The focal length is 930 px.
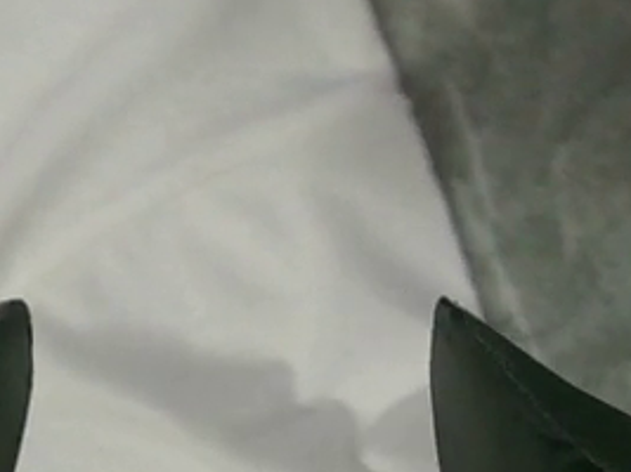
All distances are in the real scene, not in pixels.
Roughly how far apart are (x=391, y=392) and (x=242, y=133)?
7.2 centimetres

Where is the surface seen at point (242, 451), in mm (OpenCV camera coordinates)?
(-19, 56, 242)

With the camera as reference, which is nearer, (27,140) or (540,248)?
(540,248)

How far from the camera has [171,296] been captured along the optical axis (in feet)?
0.774

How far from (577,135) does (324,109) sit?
5.6 centimetres

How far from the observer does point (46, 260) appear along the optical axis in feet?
0.794

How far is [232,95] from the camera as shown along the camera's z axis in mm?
219

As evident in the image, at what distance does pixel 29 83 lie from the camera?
23.1 centimetres

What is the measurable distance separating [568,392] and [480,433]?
0.013 m

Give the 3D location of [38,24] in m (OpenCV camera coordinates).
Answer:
(-0.069, -0.053, 0.226)

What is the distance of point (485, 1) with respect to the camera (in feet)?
0.662

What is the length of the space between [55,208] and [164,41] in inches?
2.10

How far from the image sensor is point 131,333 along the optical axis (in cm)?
24.1

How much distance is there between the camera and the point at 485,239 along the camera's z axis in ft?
0.703

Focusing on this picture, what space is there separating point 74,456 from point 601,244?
15.0 cm

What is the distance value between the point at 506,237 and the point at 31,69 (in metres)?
0.123

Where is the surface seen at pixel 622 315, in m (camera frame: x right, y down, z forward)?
(0.068, 0.018, 0.211)

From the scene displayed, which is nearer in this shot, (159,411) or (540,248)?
(540,248)

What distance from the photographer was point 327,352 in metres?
0.230

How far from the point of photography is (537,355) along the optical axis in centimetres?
21.8

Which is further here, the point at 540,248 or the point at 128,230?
the point at 128,230
